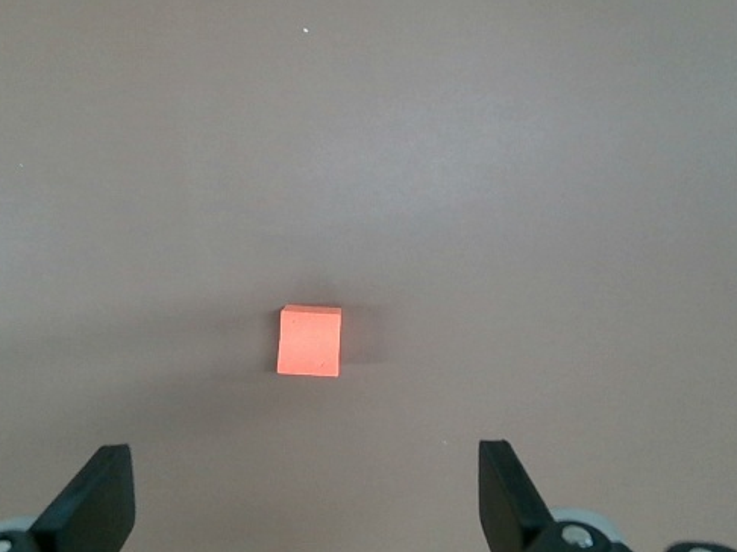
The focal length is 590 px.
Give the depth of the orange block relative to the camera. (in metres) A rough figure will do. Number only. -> 0.58
